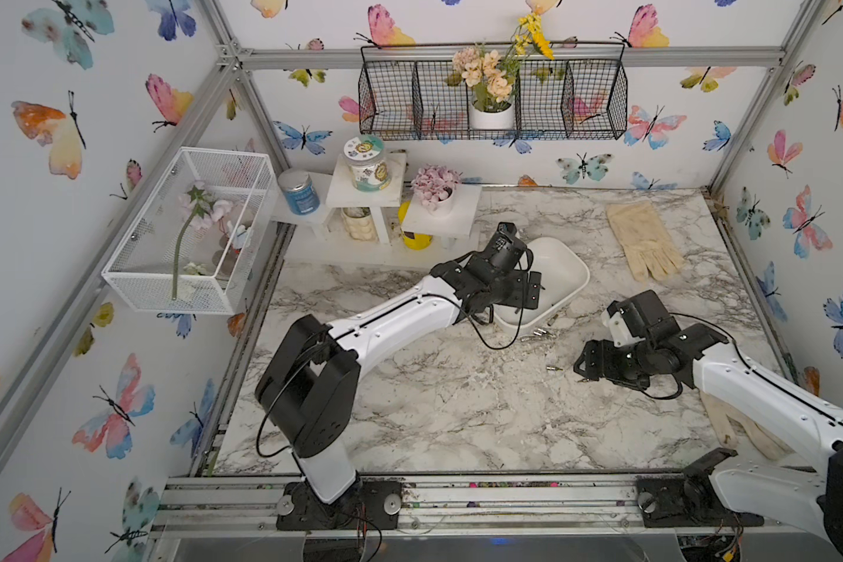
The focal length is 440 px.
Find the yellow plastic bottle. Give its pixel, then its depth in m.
(416, 240), 1.045 m
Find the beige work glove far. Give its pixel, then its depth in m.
(646, 246), 1.100 m
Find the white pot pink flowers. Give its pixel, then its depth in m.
(435, 185), 0.885 m
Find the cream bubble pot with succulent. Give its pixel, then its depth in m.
(359, 222), 1.052 m
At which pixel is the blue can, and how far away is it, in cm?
(301, 196), 92.1 cm
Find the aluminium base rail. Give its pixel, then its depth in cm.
(522, 502), 76.4 cm
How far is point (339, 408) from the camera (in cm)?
46.4
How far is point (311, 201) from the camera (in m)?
0.943
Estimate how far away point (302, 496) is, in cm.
76.0
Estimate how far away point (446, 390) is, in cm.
88.5
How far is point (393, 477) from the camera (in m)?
0.783
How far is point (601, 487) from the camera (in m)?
0.782
